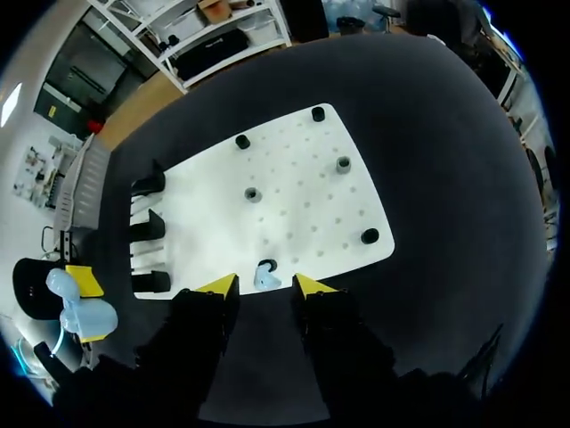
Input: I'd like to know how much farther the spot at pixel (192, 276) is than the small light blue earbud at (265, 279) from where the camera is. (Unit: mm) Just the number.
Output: 40
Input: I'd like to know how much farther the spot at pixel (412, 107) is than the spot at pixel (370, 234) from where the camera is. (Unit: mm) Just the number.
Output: 25
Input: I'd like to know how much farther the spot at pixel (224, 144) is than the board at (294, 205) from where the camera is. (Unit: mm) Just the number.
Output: 43
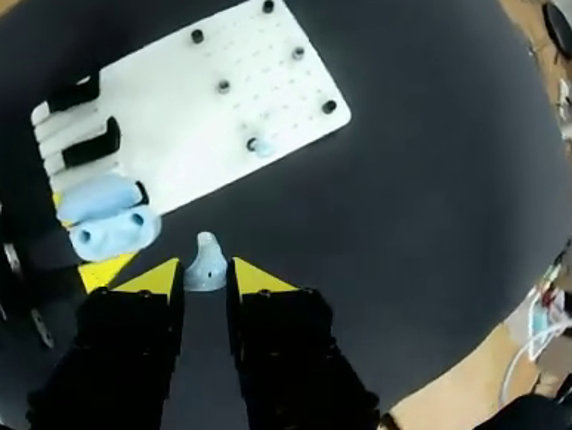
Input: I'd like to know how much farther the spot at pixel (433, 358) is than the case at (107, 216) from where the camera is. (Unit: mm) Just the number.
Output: 178
